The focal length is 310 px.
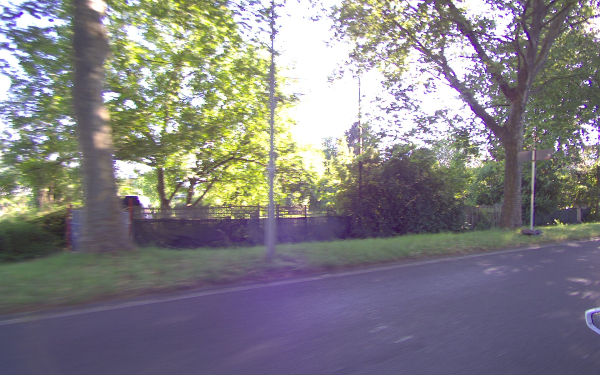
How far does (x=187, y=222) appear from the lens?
13.3m

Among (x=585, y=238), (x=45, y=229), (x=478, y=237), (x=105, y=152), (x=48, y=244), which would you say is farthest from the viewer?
(x=45, y=229)

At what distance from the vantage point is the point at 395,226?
18276mm

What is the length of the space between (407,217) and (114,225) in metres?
14.4

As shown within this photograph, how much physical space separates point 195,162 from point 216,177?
4632mm

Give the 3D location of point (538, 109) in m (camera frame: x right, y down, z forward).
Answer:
(12.21, -3.99, 15.91)

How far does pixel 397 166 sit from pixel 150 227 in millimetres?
11874

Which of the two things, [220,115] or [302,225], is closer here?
[220,115]

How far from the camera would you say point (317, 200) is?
47.4 ft

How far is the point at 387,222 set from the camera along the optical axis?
17.0 m

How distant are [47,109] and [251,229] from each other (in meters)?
9.08

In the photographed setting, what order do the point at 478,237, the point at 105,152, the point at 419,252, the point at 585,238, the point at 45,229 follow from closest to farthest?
1. the point at 105,152
2. the point at 419,252
3. the point at 478,237
4. the point at 585,238
5. the point at 45,229

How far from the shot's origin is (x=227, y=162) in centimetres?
1702

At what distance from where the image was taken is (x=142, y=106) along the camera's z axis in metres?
11.4

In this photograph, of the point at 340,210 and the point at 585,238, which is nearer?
the point at 585,238

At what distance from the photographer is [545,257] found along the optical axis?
722cm

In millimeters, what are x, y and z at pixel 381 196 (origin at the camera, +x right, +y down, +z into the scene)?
(4272, 334, 16585)

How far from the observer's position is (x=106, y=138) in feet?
19.6

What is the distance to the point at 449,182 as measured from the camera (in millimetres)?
17841

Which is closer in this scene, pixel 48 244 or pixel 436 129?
pixel 48 244

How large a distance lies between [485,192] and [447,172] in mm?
15227

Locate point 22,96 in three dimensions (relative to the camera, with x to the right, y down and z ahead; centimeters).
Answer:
(-1087, -350, 1195)

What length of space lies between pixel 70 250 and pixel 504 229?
17.6 meters
